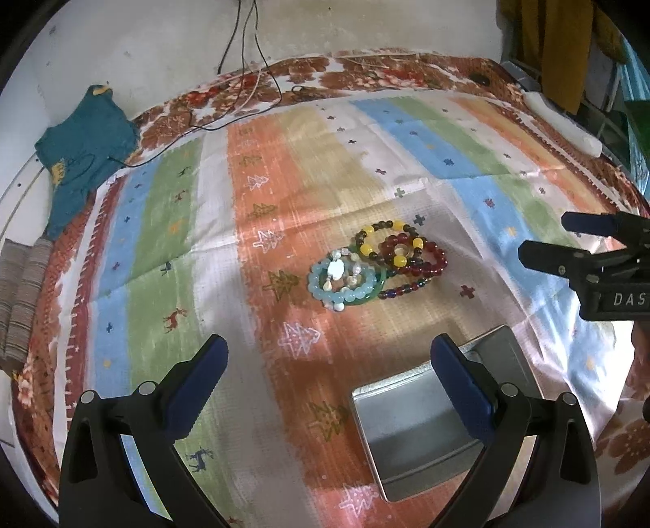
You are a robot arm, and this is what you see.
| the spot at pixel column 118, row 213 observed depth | 377 millimeters |
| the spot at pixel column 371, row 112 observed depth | 506 millimeters |
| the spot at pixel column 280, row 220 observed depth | 326 millimeters |
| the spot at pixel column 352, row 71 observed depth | 650 millimeters |
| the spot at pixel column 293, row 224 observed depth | 320 millimeters |
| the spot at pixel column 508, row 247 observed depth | 284 millimeters |
